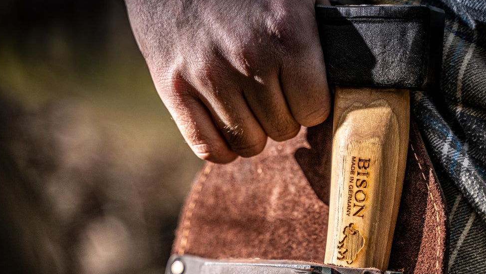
Which has the larger depth value, the light wood grain handle @ (366,174) or the suede leather panel?
suede leather panel

How far is the light wood grain handle @ (366,174) from the suede leather panel @ (300,206)? Use mm. Digits only.
80

Between the spot at (452,168) and the spot at (287,181), what's closest to the camera?
spot at (452,168)

Where along the depth axis is the spot at (381,82), counting from the camera? Use mm. Digits only.
266

Estimate depth: the spot at (260,188). Use mm. Digits only.
365

